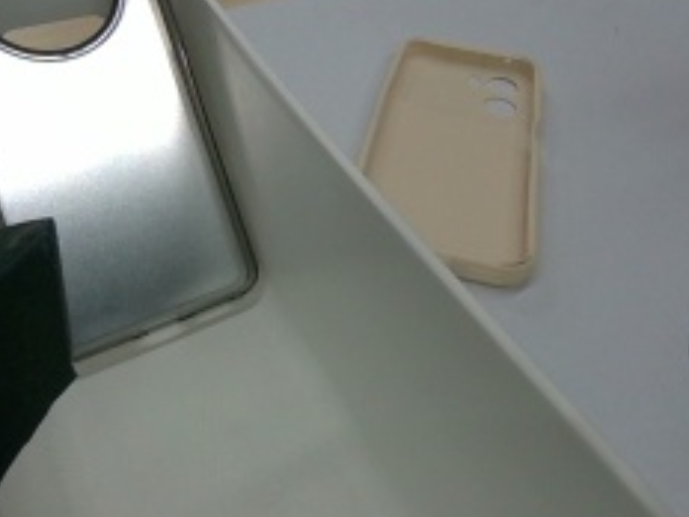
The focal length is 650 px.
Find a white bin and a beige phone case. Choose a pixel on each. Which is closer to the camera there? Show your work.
White bin: pixel (331, 420), depth: about 21.1 cm
Beige phone case: pixel (449, 158), depth: about 32.1 cm
Depths: 21.1 < 32.1
Closer: white bin
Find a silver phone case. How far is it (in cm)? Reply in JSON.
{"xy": [81, 132], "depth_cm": 22.7}
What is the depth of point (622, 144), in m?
0.342
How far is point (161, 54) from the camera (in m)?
0.240
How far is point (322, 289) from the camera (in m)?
0.198
